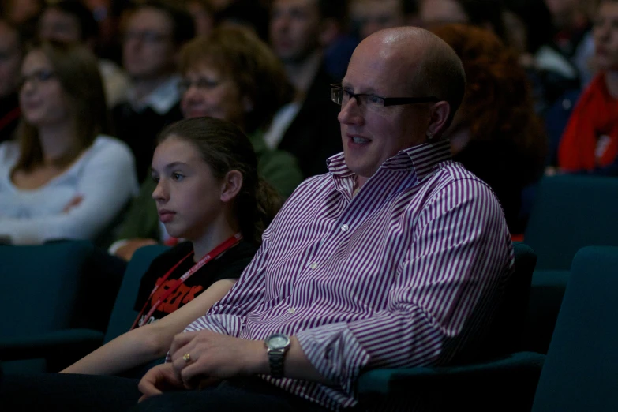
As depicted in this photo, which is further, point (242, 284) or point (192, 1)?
point (192, 1)

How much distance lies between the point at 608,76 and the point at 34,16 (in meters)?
4.68

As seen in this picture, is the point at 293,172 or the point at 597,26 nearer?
the point at 293,172

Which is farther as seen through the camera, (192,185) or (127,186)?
(127,186)

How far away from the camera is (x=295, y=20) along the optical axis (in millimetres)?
9383

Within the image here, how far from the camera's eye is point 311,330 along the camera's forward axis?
11.8ft

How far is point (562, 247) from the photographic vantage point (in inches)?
219

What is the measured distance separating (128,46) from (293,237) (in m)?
5.51

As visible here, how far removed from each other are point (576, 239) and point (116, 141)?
8.07 ft

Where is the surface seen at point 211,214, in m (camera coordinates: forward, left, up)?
(4.77, 0.25, -0.02)

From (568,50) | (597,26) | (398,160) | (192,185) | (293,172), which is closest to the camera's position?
(398,160)

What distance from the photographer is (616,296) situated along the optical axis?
141 inches

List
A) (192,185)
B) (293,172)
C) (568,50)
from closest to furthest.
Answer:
1. (192,185)
2. (293,172)
3. (568,50)

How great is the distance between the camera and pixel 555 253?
5602 millimetres

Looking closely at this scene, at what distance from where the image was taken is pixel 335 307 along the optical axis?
3.79 meters

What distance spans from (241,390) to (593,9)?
17.5ft

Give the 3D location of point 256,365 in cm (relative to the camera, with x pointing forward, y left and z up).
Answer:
(358, 10, -31)

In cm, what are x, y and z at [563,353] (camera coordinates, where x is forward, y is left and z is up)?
(370, -51, -29)

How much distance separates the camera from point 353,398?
3543mm

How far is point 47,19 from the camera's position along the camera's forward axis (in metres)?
10.3

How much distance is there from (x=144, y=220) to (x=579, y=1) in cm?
483

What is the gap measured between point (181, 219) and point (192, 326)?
595 millimetres

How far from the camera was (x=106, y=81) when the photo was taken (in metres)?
10.4
